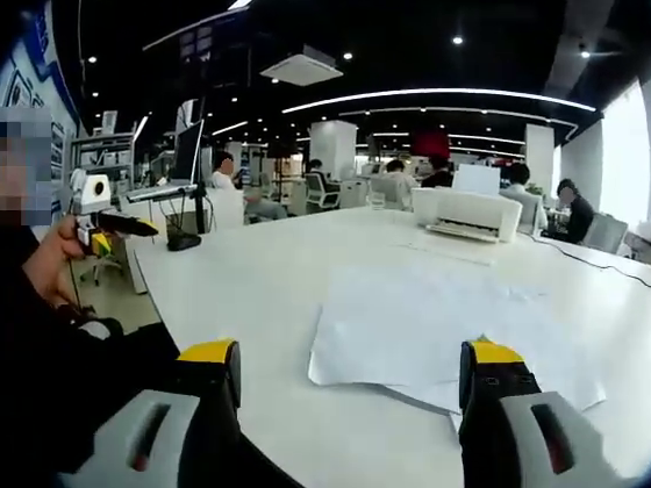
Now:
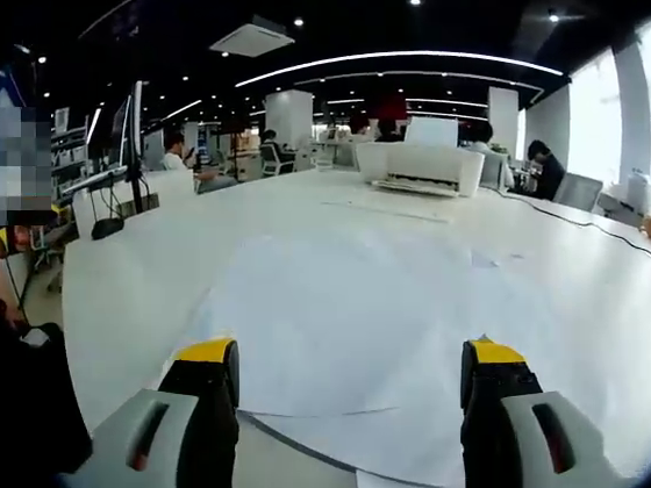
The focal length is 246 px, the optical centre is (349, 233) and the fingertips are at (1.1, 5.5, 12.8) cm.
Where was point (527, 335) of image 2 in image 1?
[549, 357]
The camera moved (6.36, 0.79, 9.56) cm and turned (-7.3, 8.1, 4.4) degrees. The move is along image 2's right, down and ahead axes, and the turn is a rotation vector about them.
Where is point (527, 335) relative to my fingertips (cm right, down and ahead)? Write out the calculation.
Same point in image 1: (549, 357)
Lens distortion: too large to triangulate
Depth ≈ 16.1 cm
Right of the camera ≈ 15.8 cm
Down from the camera ≈ 9.0 cm
From the fingertips = (right, down, depth) − fingertips = (15.8, 9.0, 16.1) − (1.1, 5.5, 12.8) = (14.7, 3.5, 3.3) cm
Between the fingers? no
